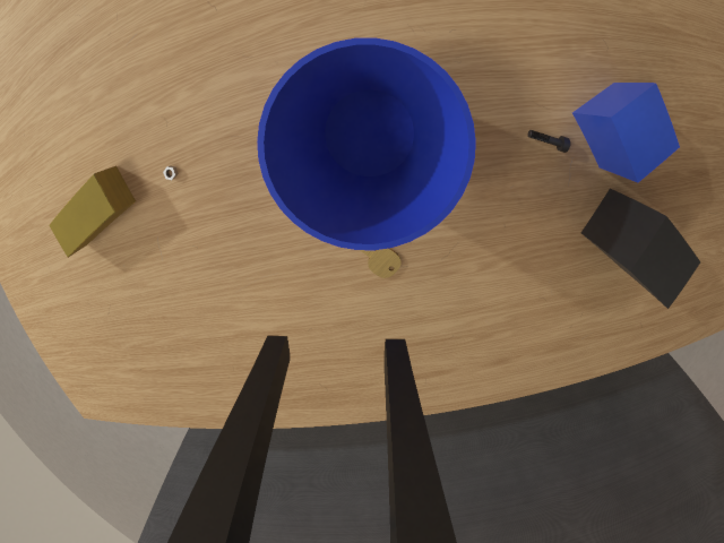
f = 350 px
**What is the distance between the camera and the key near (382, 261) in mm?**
258 mm.

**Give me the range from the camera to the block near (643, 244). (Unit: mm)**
176 mm.

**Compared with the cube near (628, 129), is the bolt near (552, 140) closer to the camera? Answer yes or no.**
No.

